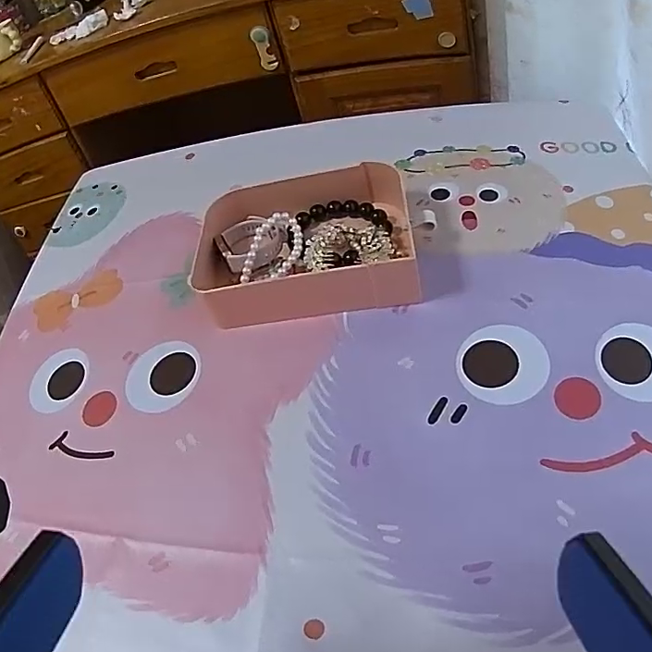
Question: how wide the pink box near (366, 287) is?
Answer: 18.6 cm.

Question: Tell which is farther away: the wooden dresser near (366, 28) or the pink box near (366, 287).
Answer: The wooden dresser.

